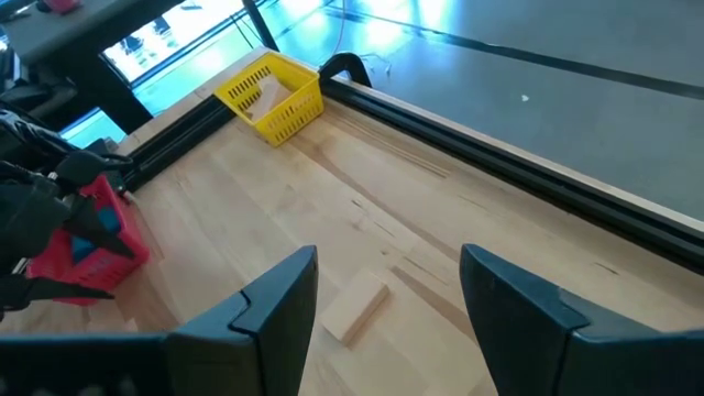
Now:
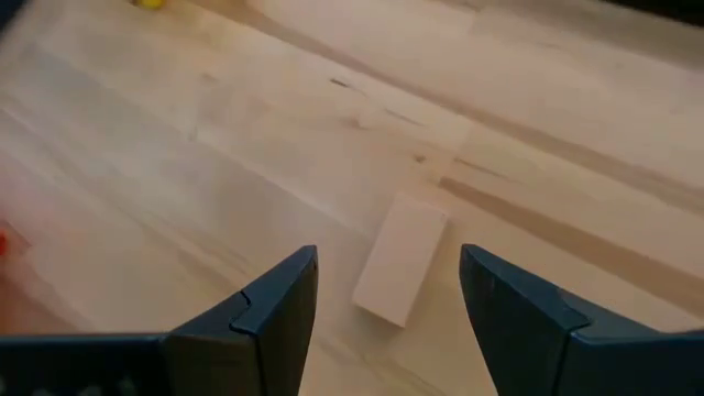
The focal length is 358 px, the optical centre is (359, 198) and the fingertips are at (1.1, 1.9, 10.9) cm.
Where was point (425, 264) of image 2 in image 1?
[363, 306]
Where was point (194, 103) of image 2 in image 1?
[277, 199]
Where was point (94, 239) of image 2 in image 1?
[198, 262]
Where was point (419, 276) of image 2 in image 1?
[358, 312]
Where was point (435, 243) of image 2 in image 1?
[372, 297]
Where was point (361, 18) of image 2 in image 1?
[380, 171]
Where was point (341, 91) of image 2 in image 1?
[355, 208]
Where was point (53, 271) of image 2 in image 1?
[170, 275]
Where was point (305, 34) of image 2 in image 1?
[347, 174]
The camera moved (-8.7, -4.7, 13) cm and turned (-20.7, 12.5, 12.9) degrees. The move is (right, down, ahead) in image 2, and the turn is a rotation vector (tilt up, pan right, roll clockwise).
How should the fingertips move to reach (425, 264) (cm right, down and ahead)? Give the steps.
Same point in image 1: (363, 306)
Lens distortion: small
Without the rotation = (363, 306) rotated by (20.7, -12.5, -12.9) degrees = (294, 180)
Shift in x = 294 - 425 = -131 px
Pixels from centre = 294 - 359 = -65 px
Depth = (focal length × move right - pixels from centre × move ahead) / shift = (358 × (-8.7) - (-65) × 13) / (-131) = (-3114.6 - (-845)) / (-131) = -2269.6 / (-131) = 17.3 cm
Right of the camera = (x - centre x) × depth / focal length = (425 - 359) × 17.3 / 358 = 3.2 cm
Down from the camera = (y - centre y) × depth / focal length = (264 - 198) × 17.3 / 358 = 3.2 cm
Offset = (right, down, depth) - fingertips = (3.2, 3.2, 17.3) - (1.1, 1.9, 10.9) = (2.1, 1.3, 6.4) cm
Is that point where the fingertips would close? no
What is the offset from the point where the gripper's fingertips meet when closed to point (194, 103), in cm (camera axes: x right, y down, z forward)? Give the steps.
Same point in image 1: (277, 199)
Lens distortion: small
Without the rotation = (277, 199) rotated by (20.7, -12.5, -12.9) degrees = (168, 91)
Shift in x = 168 - 194 = -26 px
Pixels from centre = 168 - 359 = -191 px
Depth = (focal length × move right - pixels from centre × move ahead) / shift = (358 × (-8.7) - (-191) × 13) / (-26) = (-3114.6 - (-2483)) / (-26) = -631.6 / (-26) = 24.3 cm
Right of the camera = (x - centre x) × depth / focal length = (194 - 359) × 24.3 / 358 = -11.2 cm
Down from the camera = (y - centre y) × depth / focal length = (103 - 198) × 24.3 / 358 = -6.4 cm
Offset = (right, down, depth) - fingertips = (-11.2, -6.4, 24.3) - (1.1, 1.9, 10.9) = (-12.3, -8.3, 13.4) cm
Is that point where the fingertips would close? no
